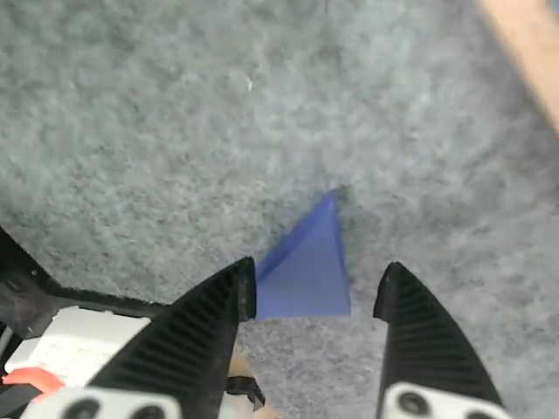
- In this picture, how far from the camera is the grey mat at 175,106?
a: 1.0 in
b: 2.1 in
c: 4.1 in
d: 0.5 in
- c
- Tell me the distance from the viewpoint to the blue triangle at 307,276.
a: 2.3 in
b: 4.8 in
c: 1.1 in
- b
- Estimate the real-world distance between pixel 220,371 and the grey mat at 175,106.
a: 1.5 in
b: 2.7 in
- b
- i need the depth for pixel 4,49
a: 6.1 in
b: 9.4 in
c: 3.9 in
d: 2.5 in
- c
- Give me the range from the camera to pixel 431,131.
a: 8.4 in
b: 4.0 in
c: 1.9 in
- b
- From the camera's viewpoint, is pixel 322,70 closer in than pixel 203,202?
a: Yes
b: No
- a
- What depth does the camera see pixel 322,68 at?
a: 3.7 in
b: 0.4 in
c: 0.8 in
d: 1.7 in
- a
